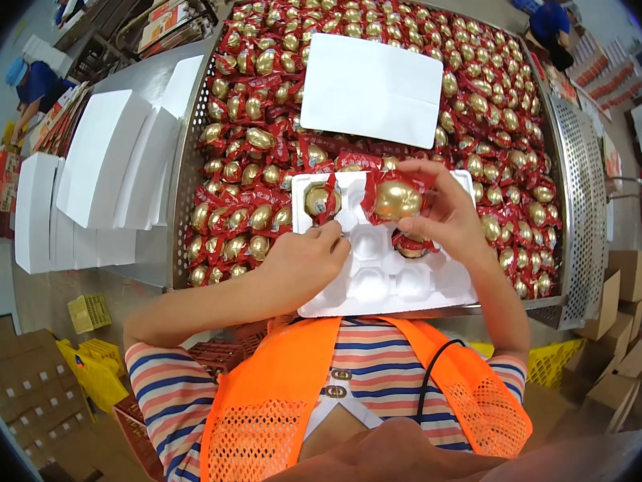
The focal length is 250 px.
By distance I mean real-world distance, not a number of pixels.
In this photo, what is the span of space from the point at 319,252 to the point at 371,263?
147 millimetres

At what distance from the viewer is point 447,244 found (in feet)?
0.79

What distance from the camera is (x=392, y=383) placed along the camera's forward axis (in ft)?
0.76

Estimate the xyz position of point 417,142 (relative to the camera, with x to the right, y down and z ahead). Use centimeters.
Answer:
(19.5, -20.1, 44.7)

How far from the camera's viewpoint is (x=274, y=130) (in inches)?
20.12

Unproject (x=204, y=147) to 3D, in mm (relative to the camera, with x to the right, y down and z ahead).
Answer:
(-287, -228, 530)

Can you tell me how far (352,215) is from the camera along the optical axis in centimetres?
33.9

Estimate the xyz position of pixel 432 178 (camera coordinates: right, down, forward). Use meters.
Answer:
(0.116, -0.065, 0.233)

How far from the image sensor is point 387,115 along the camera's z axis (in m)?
0.42

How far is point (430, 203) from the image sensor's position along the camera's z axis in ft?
0.92

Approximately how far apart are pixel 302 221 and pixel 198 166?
1.163ft

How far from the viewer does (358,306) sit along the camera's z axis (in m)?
0.33

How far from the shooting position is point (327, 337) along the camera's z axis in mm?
288

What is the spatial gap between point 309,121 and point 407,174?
249 millimetres

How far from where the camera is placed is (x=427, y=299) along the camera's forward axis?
31.8 centimetres
